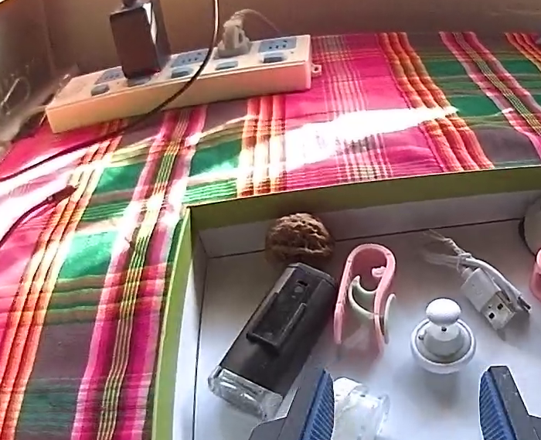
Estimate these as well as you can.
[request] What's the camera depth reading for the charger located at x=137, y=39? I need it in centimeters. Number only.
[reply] 39.3
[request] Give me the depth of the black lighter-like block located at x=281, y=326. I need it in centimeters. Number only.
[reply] 18.2
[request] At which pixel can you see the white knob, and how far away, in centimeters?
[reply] x=441, y=334, 16.6 centimeters
